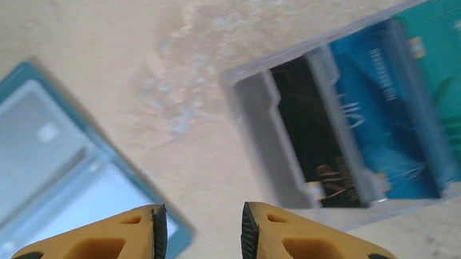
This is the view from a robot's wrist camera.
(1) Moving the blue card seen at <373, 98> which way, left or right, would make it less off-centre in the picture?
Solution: Left
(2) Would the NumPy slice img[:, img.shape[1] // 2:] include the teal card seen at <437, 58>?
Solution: Yes
